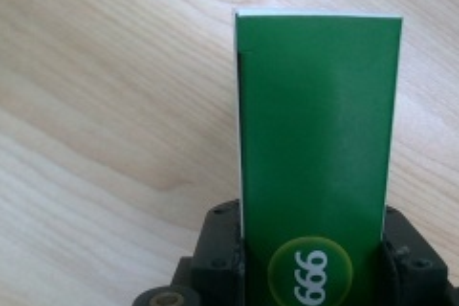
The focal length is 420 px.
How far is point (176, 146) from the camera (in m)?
0.214
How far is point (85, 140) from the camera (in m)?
0.212
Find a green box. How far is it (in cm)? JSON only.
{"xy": [316, 58], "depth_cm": 7.3}
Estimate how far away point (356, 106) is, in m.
0.076
